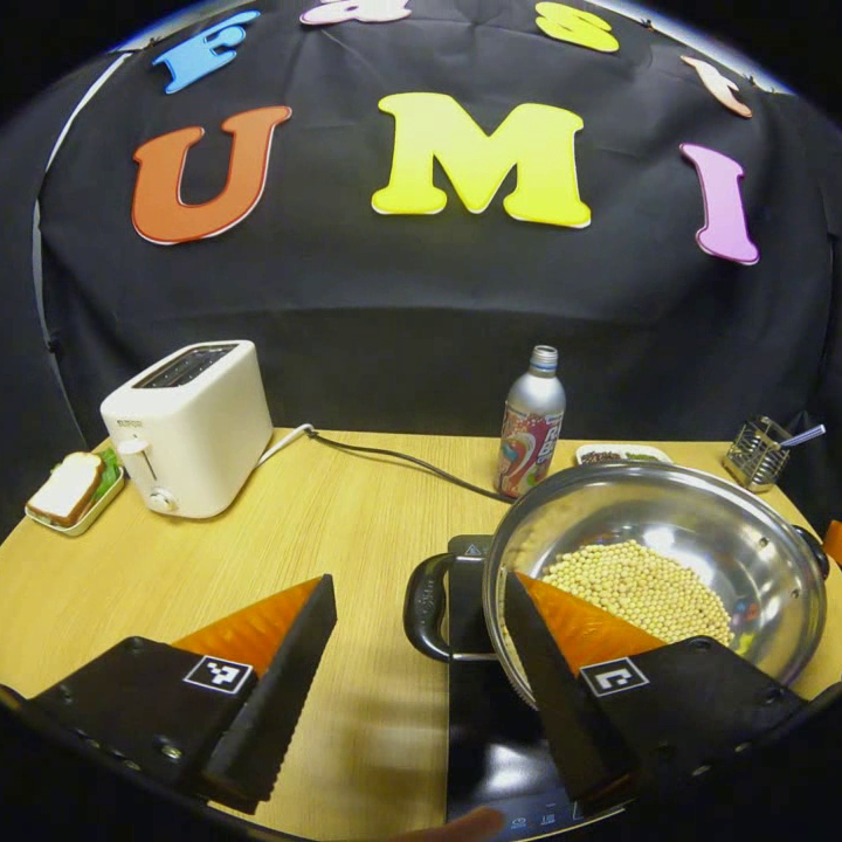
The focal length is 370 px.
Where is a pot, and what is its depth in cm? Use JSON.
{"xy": [654, 504], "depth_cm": 27.9}
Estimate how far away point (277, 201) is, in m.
0.466
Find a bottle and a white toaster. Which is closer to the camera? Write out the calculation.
Bottle: pixel (535, 399), depth ≈ 35.8 cm
White toaster: pixel (186, 419), depth ≈ 30.0 cm
Depths: 30.0 < 35.8
Answer: white toaster
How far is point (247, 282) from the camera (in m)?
0.532
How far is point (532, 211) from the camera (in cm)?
49.7
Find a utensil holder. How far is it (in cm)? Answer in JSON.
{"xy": [753, 442], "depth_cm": 42.5}
